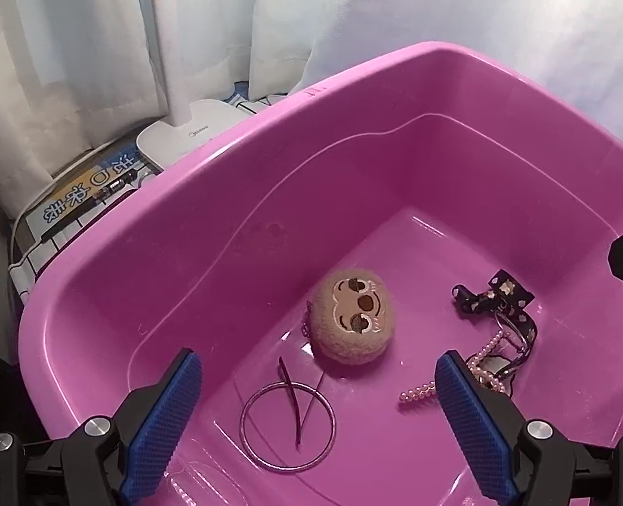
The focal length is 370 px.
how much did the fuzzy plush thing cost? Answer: i can't tell its price from a photo.
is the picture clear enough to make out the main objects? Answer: yes, fairly clear
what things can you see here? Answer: there's a pink basin holding a fuzzy tan plush face, a metal ring, a thin dark strip and a beaded strap with a dark bow, with white curtains behind it.
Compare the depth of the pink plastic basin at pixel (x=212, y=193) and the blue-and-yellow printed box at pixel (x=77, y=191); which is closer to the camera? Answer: The pink plastic basin.
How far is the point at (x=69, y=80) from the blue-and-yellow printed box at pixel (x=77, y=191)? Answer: 14.3 centimetres.
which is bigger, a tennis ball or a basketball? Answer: a basketball is bigger than a tennis ball.
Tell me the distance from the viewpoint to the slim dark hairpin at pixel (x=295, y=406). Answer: 26.4 centimetres.
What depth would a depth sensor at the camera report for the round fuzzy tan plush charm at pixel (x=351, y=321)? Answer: 26.6 centimetres.
